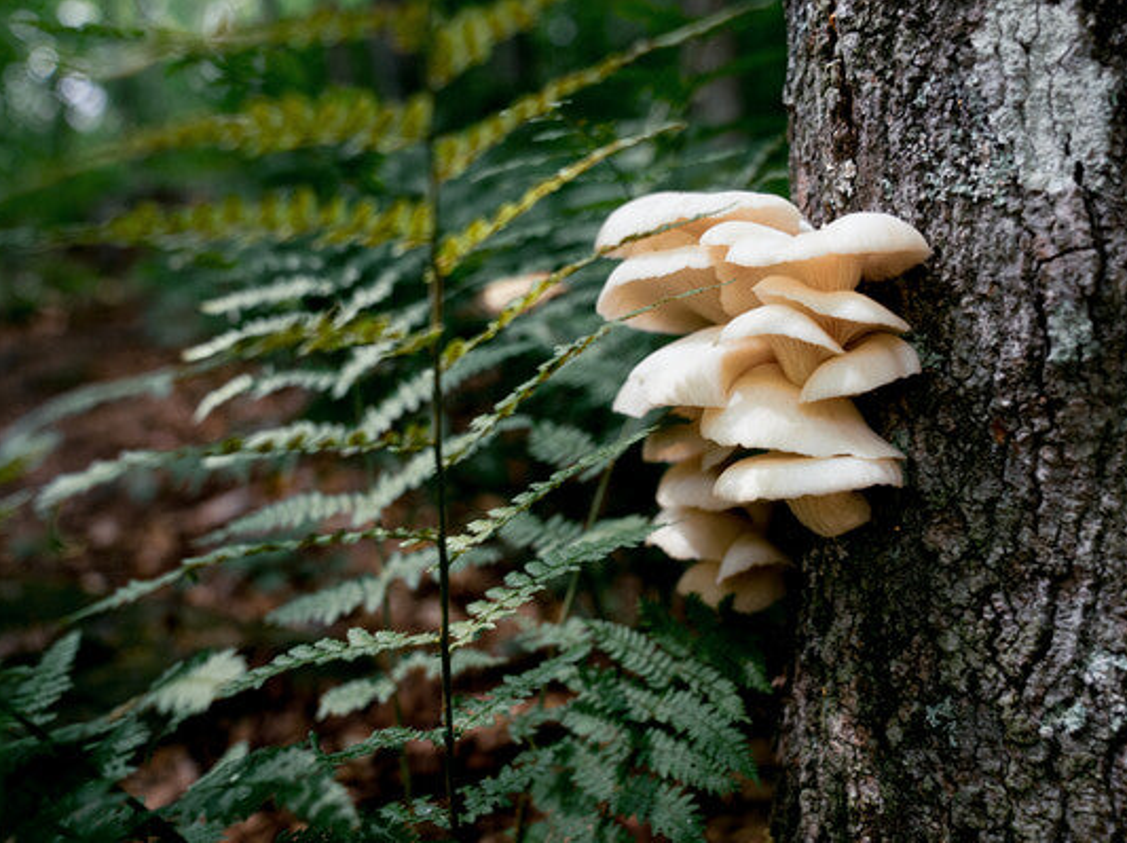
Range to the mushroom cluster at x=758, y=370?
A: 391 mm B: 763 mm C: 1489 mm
A
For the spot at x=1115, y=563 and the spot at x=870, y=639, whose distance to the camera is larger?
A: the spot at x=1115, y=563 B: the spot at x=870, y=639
B
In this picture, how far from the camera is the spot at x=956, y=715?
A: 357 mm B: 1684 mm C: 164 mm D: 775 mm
A
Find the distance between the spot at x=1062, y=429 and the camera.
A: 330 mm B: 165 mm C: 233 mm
A
